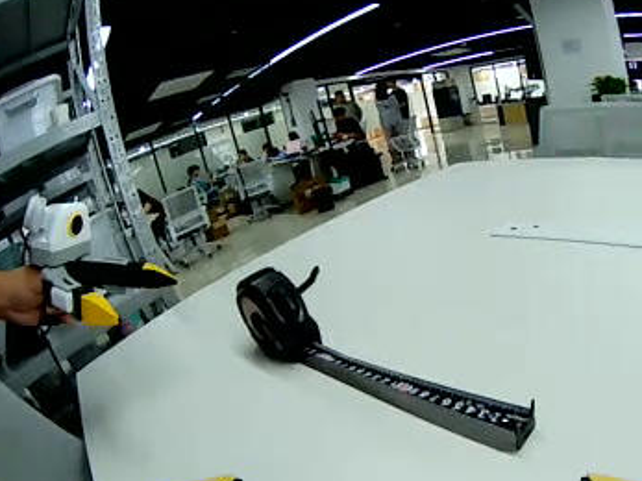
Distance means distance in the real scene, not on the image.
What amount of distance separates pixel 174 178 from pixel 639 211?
6.33 meters

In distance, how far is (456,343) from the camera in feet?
1.02

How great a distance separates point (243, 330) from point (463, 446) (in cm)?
33.9

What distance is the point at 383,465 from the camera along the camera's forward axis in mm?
214

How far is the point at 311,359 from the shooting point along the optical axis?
35.3cm

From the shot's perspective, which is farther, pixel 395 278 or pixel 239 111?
pixel 239 111

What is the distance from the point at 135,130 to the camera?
18.536 ft

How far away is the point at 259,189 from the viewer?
549.7cm

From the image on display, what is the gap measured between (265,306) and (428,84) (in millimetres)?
6011

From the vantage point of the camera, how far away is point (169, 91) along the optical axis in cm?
528.0

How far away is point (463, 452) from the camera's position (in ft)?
0.66

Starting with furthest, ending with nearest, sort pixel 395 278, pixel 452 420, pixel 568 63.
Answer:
pixel 568 63, pixel 395 278, pixel 452 420

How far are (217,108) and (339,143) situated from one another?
2.32 metres

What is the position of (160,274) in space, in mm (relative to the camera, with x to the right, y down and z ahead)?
(-195, 34, 443)

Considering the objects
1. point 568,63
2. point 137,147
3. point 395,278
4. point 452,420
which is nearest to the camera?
point 452,420

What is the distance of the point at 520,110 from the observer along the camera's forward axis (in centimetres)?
504.8

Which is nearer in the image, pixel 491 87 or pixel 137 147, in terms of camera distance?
pixel 491 87

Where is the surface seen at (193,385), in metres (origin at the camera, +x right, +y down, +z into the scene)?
(-0.146, 0.150, 0.393)

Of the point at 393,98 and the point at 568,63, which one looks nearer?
the point at 568,63

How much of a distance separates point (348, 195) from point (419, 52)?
2606mm

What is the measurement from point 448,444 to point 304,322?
7.59 inches

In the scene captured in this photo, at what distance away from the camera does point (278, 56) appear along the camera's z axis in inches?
213.37

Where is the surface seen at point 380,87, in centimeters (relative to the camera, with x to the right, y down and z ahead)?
(78.0, -230.8, 553.6)
